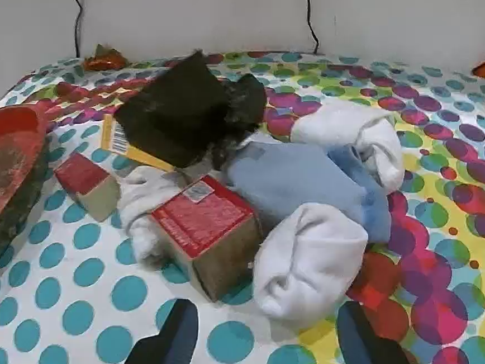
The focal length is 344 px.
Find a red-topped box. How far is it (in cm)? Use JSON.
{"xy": [210, 232], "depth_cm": 16.6}
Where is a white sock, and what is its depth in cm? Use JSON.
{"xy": [308, 271], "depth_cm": 14.8}
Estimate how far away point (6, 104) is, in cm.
40.0
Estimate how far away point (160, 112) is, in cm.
16.2
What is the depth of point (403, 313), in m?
0.172
